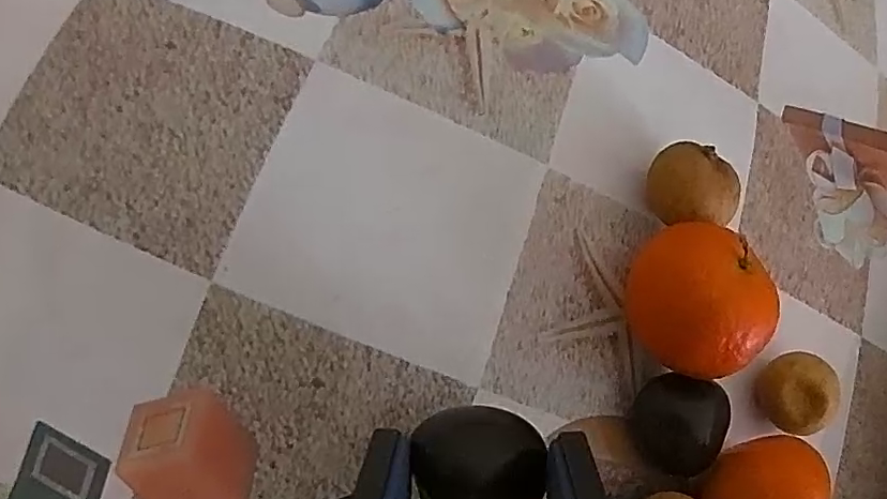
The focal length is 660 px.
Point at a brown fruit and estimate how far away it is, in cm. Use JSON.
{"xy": [795, 389], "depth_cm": 16.9}
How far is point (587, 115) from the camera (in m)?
0.181
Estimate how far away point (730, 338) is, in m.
0.147
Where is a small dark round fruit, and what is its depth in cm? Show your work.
Position in the image: (676, 412)
Edge pixels: (662, 470), (693, 377)
Size in the image = √((693 - 662)² + (470 - 377)²) = 98 px
Physical size ≈ 2.5 cm
Distance = focal length × physical size / size in the image = 660 × 2.5 / 98 = 16.8 cm
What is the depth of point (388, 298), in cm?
15.3
